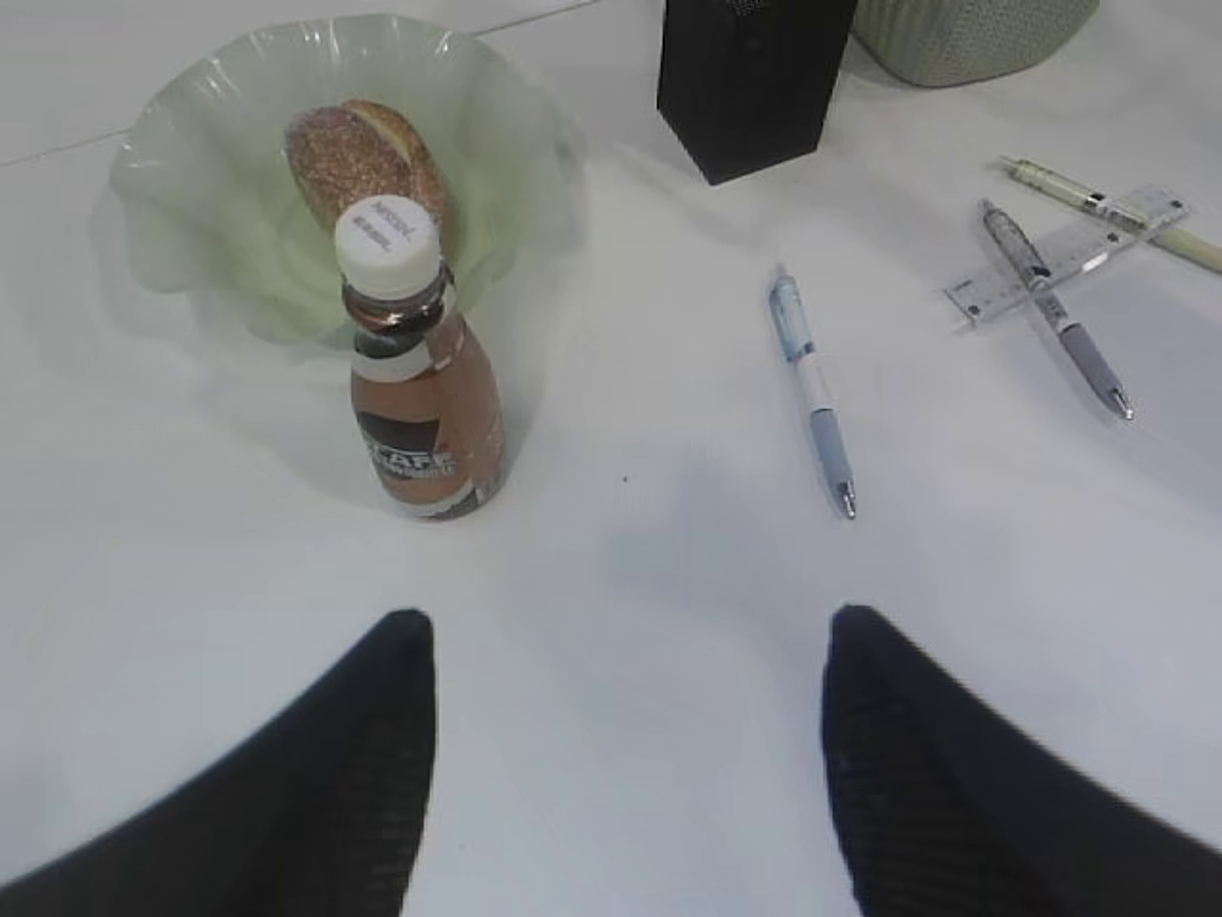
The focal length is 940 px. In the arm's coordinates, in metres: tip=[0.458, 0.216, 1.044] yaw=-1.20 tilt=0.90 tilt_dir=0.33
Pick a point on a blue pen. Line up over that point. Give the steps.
Blue pen: pixel (812, 386)
Where the gripper would land: (580, 876)
Offset right in the image: about 0.108 m
Offset up in the image: about 0.217 m
Image right, in the arm's axes = (cos(yaw), sin(yaw)) = (cos(-1.20), sin(-1.20)) = (0.362, -0.932)
Image up, in the arm's axes = (-sin(yaw), cos(yaw)) = (0.932, 0.362)
Move = offset right * image right + offset up * image up = 0.108 * (0.362, -0.932) + 0.217 * (0.932, 0.362) = (0.241, -0.022) m
Target = tip + move = (0.458, 0.216) + (0.241, -0.022) = (0.699, 0.194) m
Length of the move = sqrt(0.241^2 + (-0.022)^2) = 0.242 m
Lined up already (within 0.02 m)? 0.242 >= 0.02, so no
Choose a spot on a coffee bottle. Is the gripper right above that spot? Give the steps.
Coffee bottle: pixel (421, 379)
Where the gripper would land: (580, 876)
Offset right in the image: about -0.063 m
Offset up in the image: about 0.151 m
Image right, in the arm's axes = (cos(yaw), sin(yaw)) = (cos(-1.20), sin(-1.20)) = (0.362, -0.932)
Image up, in the arm's axes = (-sin(yaw), cos(yaw)) = (0.932, 0.362)
Move = offset right * image right + offset up * image up = -0.063 * (0.362, -0.932) + 0.151 * (0.932, 0.362) = (0.118, 0.113) m
Target = tip + move = (0.458, 0.216) + (0.118, 0.113) = (0.576, 0.329) m
Length of the move = sqrt(0.118^2 + 0.113^2) = 0.163 m
Lined up (within 0.02 m)? 0.163 >= 0.02, so no
